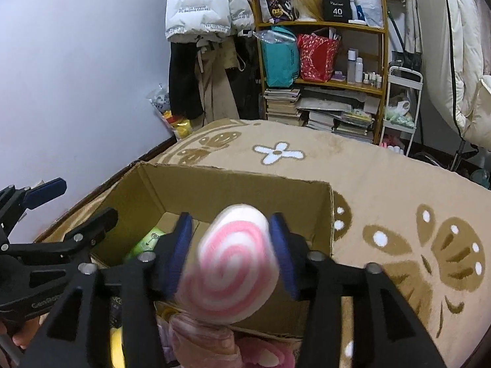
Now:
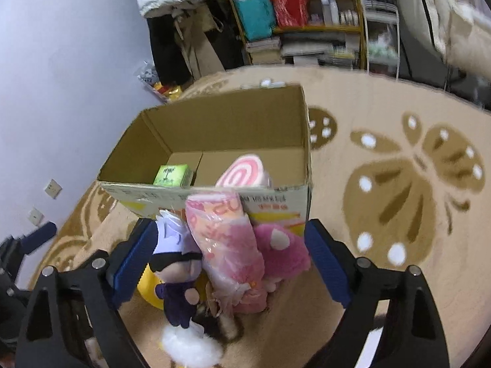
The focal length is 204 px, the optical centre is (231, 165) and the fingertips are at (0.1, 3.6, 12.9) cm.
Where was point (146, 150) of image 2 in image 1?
[138, 203]
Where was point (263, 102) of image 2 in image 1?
[280, 192]
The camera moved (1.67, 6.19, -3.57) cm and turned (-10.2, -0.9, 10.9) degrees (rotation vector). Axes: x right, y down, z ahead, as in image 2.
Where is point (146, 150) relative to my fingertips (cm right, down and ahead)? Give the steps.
Match in image 1: (138, 203)
Lens distortion: too large to triangulate
Estimated depth ≈ 31.0 cm
Right of the camera ≈ -13.8 cm
Down from the camera ≈ -2.5 cm
From the fingertips = (right, down, depth) - fingertips = (-13.8, -2.5, 31.0) - (0.1, 3.6, 12.9) = (-13.9, -6.1, 18.1) cm
Is that point where the fingertips would close? no
